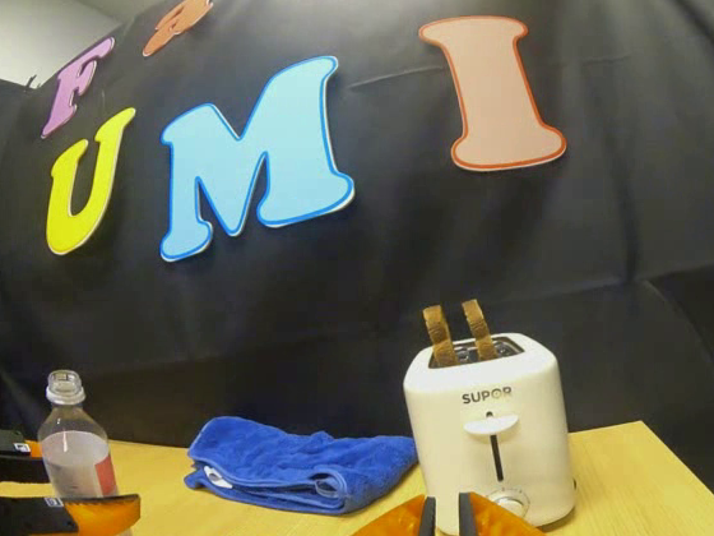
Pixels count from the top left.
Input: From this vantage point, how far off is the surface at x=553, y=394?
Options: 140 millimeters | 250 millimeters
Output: 250 millimeters
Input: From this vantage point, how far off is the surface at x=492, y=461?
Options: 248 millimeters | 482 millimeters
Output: 248 millimeters
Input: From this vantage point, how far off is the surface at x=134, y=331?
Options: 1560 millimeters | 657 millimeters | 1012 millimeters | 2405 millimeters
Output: 657 millimeters
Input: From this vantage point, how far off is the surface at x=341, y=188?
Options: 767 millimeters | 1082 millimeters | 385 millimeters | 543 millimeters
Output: 543 millimeters
